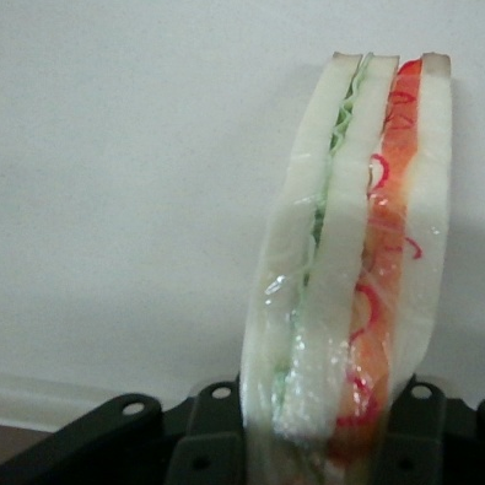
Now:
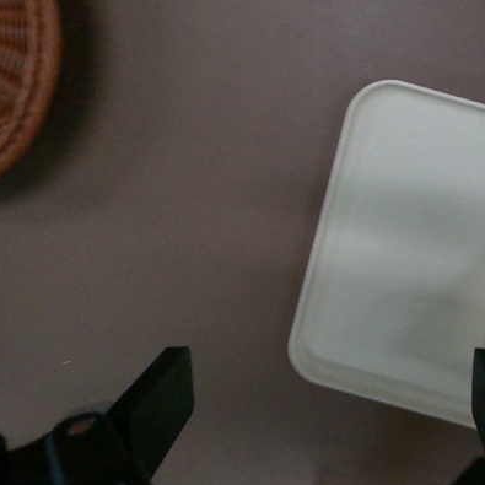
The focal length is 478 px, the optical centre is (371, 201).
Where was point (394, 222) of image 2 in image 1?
[87, 89]
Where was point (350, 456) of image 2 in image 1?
out of view
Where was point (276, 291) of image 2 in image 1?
out of view
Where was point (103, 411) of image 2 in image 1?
on the gripper
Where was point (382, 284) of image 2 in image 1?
[87, 210]
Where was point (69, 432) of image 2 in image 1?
on the gripper
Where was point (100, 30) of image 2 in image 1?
out of view
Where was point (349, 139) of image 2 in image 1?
out of view
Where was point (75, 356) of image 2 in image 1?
out of view
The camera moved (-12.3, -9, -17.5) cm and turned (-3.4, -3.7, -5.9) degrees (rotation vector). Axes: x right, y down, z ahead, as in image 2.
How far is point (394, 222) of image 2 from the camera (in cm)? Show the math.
Match in image 1: (87, 89)
Lens distortion: small
With the camera's turn undone = (87, 89) rotated by (3.4, 3.7, 5.9) degrees = (137, 36)
Disparity in x = 137 - 394 = -257 px
Pixels from centre = 137 - 371 = -234 px
Depth = (focal length × move right - pixels from centre × move ahead) / disparity = (478 × (-12.3) - (-234) × (-17.5)) / (-257) = (-5879.4 - 4095) / (-257) = -9974.4 / (-257) = 38.8 cm
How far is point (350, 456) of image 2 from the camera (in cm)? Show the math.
Match in image 1: out of view, so can't triangulate
Depth by eye ≈ 43.5 cm
